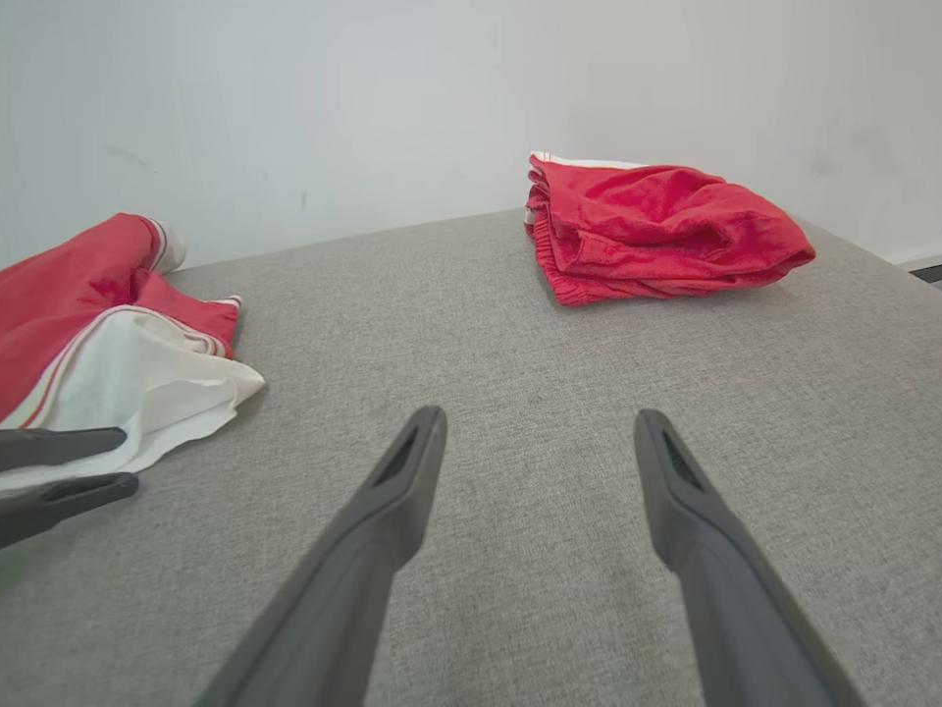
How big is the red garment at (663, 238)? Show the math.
Physical size: about 16.2 cm
Edge pixels: (526, 227), (814, 251)
Size in pixels = sqrt((814 - 526)^2 + (251 - 227)^2) = 289 px
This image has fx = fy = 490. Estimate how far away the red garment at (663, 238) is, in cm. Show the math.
Depth = focal length * physical size / size in pixels = 490 * 16.2 / 289 = 27.5 cm
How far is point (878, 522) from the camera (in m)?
0.174
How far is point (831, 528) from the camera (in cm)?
17.3
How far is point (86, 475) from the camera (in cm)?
19.9
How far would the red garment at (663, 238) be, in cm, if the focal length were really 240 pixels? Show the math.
Depth = focal length * physical size / size in pixels = 240 * 16.2 / 289 = 13.5 cm
